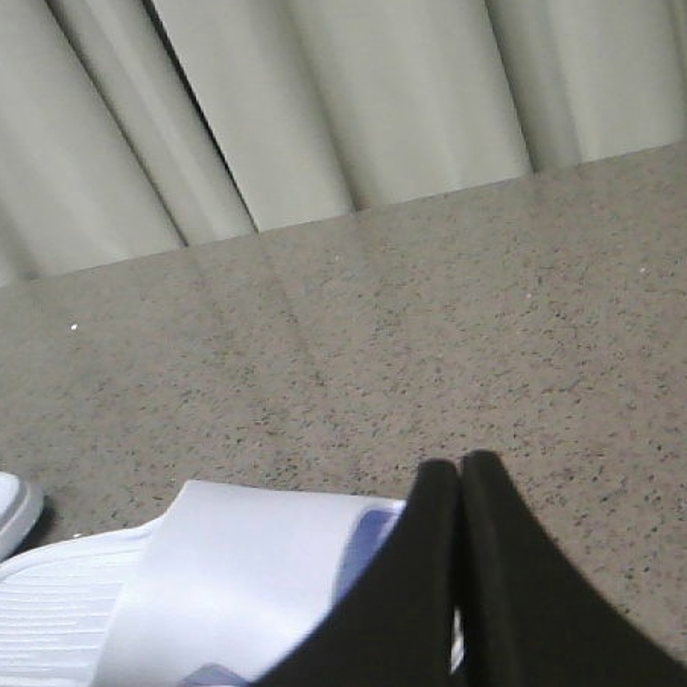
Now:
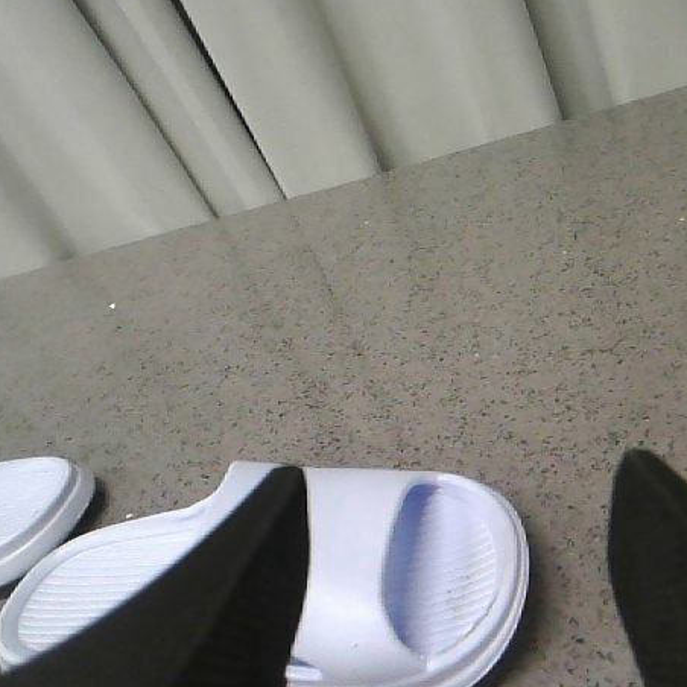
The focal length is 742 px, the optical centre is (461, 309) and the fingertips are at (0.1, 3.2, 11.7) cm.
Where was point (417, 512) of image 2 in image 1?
[371, 539]
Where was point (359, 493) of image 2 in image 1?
[312, 517]
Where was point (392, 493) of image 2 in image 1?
[346, 518]
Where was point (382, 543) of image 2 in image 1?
[333, 567]
